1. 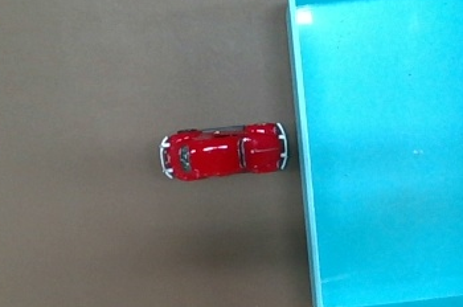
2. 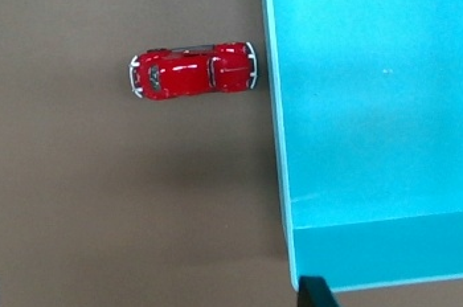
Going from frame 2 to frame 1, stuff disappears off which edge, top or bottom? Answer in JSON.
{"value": "bottom"}

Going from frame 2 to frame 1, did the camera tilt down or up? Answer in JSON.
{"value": "up"}

